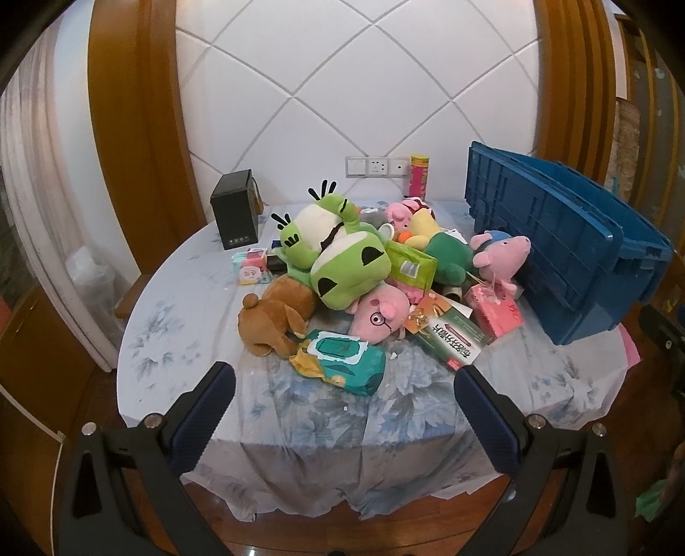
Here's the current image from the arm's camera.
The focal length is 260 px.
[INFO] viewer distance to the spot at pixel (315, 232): 44.4 centimeters
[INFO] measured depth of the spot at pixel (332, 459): 35.5 centimeters
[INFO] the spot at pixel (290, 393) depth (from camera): 40.6 centimeters
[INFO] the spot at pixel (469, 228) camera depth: 82.0 centimeters
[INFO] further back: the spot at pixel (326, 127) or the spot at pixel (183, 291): The spot at pixel (326, 127)
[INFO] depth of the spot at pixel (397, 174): 96.4 centimeters
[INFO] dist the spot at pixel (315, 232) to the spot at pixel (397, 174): 68.7 centimeters
